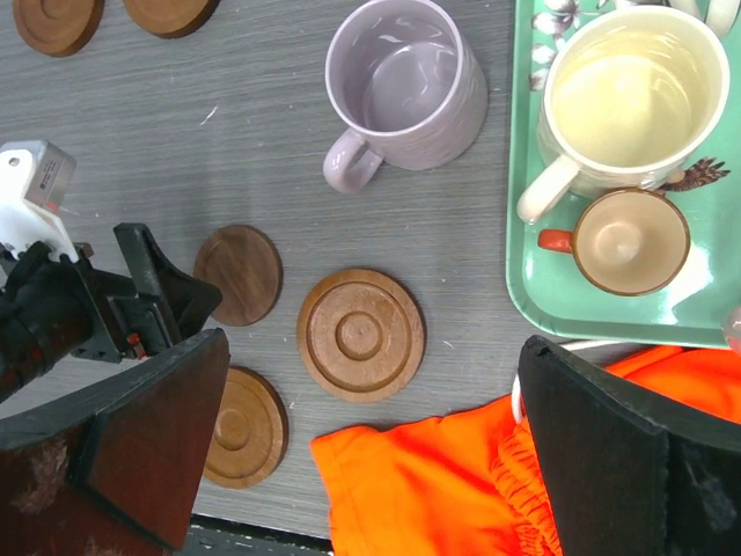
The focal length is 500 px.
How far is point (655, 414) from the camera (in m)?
0.09
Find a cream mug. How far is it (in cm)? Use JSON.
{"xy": [631, 87], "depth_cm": 34.1}
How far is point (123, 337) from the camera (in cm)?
35.1
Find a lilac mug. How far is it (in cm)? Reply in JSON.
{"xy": [405, 81], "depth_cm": 39.3}
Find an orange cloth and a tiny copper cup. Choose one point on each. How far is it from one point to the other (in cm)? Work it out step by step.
Orange cloth: at (440, 487), depth ≈ 38.2 cm
Tiny copper cup: at (628, 241), depth ≈ 34.1 cm
Offset in the image plane ≈ 22.2 cm
Depth offset = 38.2 - 34.1 = 4.1 cm
Total distance = √(offset in the image plane² + depth offset²) = √(22.2² + 4.1²) = 22.6 cm
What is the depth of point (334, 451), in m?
0.41
